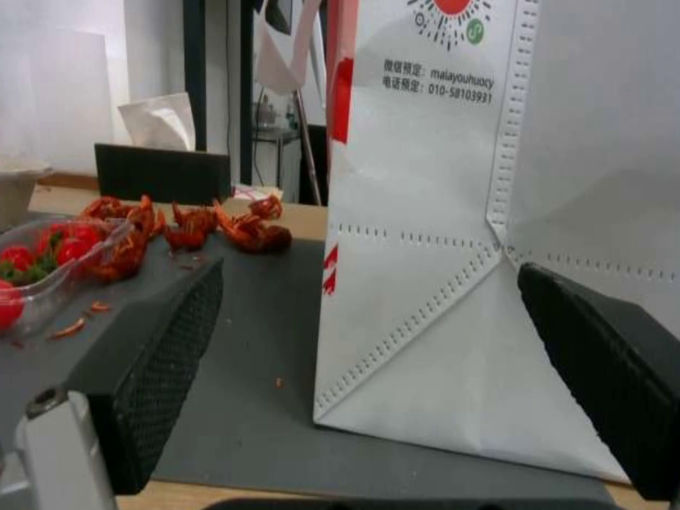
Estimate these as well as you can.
[request] Give me the depth of the point at x=612, y=404. (Unit: centimeters) Leave out the unit.
[reply] 8.1
[request] Give me the depth of the point at x=389, y=359. (Unit: centimeters) Leave out the unit.
[reply] 19.9
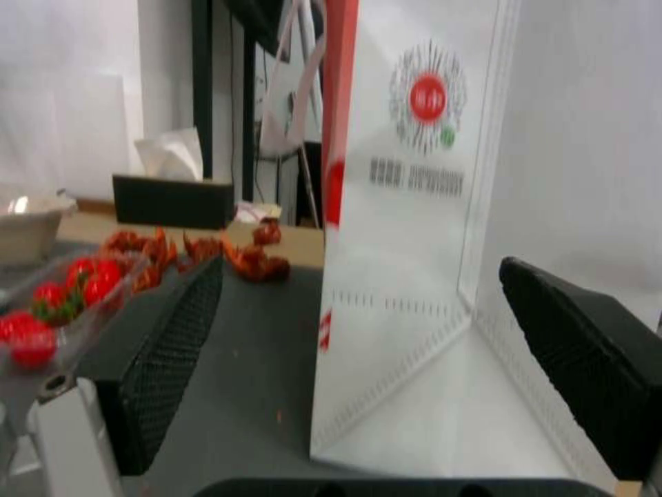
[request] Give me the depth of the point at x=541, y=114. (Unit: centimeters) Leave out the unit.
[reply] 18.2
[request] Give me the depth of the point at x=61, y=51. (Unit: centimeters) Leave out the unit.
[reply] 74.6
